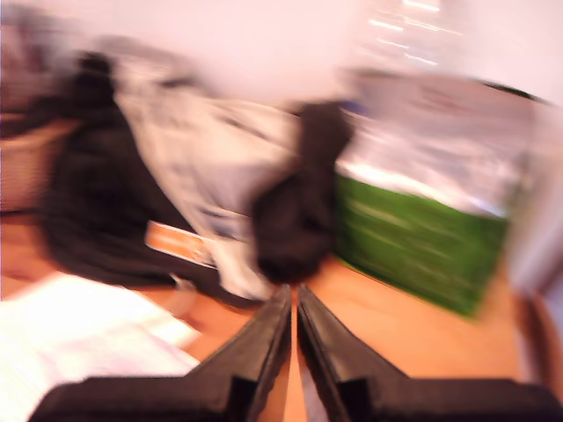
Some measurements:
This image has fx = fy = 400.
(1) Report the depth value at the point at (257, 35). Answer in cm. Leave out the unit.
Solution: 67.3
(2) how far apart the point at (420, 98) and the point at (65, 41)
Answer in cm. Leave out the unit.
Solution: 73.0
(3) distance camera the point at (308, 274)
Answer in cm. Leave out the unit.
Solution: 49.3
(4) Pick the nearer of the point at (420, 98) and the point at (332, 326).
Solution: point at (332, 326)
